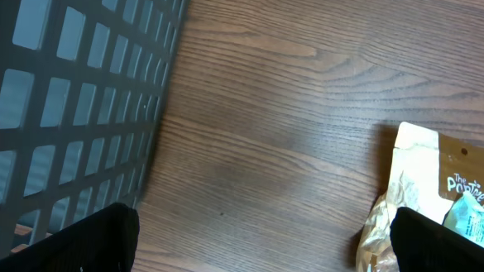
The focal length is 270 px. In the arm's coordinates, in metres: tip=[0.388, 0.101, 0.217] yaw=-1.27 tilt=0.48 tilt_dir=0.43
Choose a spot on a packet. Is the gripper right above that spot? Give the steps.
Packet: pixel (480, 226)
Spot straight below the gripper: (273, 155)
Offset right in the image ≈ 0.186 m
Offset up in the image ≈ -0.054 m
Image right, in the arm's axes = (cos(yaw), sin(yaw)) = (cos(-1.27), sin(-1.27)) = (0.296, -0.955)
Image up, in the arm's axes = (-sin(yaw), cos(yaw)) = (0.955, 0.296)
Move = offset right × image right + offset up × image up = 0.186 × (0.296, -0.955) + (-0.054) × (0.955, 0.296) = (0.003, -0.194) m
Target = tip + move = (0.388, 0.101) + (0.003, -0.194) = (0.391, -0.093) m
Length of the move = √(0.003² + (-0.194)²) = 0.194 m
Lined up (within 0.02 m)? 0.194 ≥ 0.02, so no
